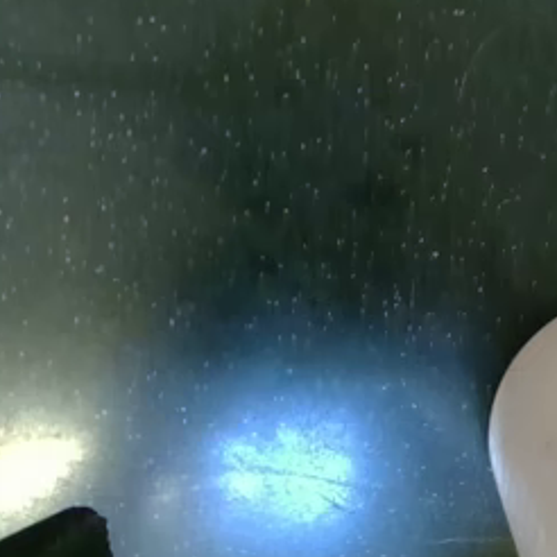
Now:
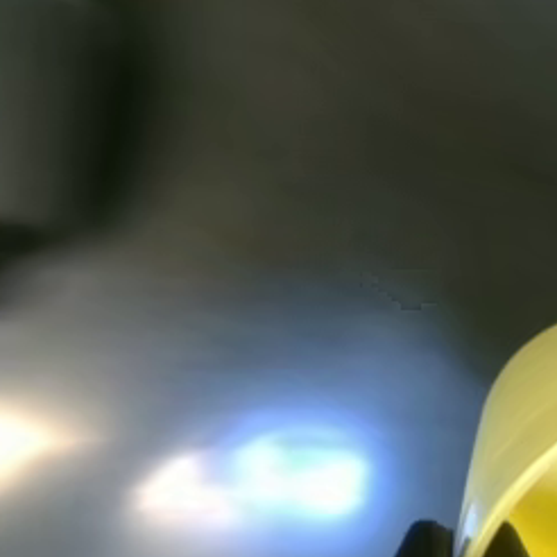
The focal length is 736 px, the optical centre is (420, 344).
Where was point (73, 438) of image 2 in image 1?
out of view
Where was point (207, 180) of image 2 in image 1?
out of view
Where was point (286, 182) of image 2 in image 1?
out of view
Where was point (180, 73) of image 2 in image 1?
out of view
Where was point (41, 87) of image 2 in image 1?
out of view
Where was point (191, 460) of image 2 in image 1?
out of view
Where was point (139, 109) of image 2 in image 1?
out of view
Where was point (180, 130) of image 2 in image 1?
out of view
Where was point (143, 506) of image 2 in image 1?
out of view
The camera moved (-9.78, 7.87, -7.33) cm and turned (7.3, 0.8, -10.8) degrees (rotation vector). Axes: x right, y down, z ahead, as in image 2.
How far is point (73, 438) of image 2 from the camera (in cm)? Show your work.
Match in image 1: out of view, so can't triangulate
Depth ≈ 20.2 cm
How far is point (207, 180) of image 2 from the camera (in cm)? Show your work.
Match in image 1: out of view, so can't triangulate
Depth ≈ 20.0 cm
